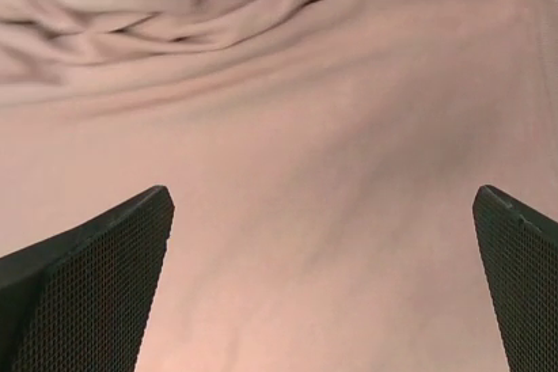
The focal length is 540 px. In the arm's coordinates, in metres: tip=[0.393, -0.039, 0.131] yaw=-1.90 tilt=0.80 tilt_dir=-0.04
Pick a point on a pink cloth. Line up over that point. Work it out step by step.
Pink cloth: at (327, 68)
Spot straight below the gripper: (392, 140)
Offset right in the image ≈ -0.033 m
Offset up in the image ≈ 0.035 m
Image right, in the arm's axes = (cos(yaw), sin(yaw)) = (cos(-1.90), sin(-1.90)) = (-0.323, -0.946)
Image up, in the arm's axes = (-sin(yaw), cos(yaw)) = (0.946, -0.323)
Move = offset right × image right + offset up × image up = -0.033 × (-0.323, -0.946) + 0.035 × (0.946, -0.323) = (0.044, 0.020) m
Goal = tip + move = (0.393, -0.039) + (0.044, 0.020) = (0.437, -0.019) m
Length of the move = √(0.044² + 0.020²) = 0.048 m
Lined up already (within 0.02 m)? 0.048 ≥ 0.02, so no
